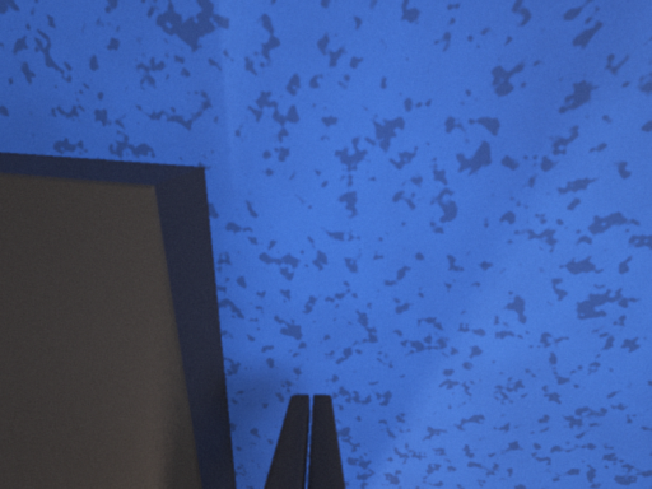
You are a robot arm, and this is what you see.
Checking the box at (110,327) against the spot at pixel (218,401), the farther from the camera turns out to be the spot at pixel (218,401).
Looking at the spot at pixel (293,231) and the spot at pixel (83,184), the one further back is the spot at pixel (293,231).
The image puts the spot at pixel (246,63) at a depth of 10 cm.
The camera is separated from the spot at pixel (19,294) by 11 cm.
